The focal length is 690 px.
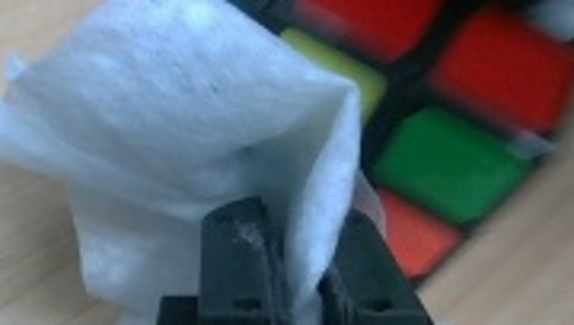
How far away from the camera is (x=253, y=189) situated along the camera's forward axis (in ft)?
0.29

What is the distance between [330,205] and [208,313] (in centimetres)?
2.0

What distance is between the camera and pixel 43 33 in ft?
0.48

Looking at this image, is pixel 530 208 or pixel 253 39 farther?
pixel 530 208

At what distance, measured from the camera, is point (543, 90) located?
92mm

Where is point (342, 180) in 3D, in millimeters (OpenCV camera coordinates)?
(6, 2, 81)

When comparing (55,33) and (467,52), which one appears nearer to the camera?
(467,52)

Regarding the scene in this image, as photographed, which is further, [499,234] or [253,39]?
[499,234]

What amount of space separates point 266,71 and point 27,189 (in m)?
0.07

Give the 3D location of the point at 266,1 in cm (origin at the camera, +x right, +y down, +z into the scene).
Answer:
(-0.3, -2.0, 8.9)

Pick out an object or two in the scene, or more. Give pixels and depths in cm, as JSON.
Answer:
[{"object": "white wipe", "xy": [180, 93], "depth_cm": 8.0}]

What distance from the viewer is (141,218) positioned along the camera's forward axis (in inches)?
3.73

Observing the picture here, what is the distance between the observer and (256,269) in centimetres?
7.5

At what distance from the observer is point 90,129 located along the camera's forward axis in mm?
85

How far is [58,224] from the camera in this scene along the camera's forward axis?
0.12 meters

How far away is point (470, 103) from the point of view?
9.0 centimetres
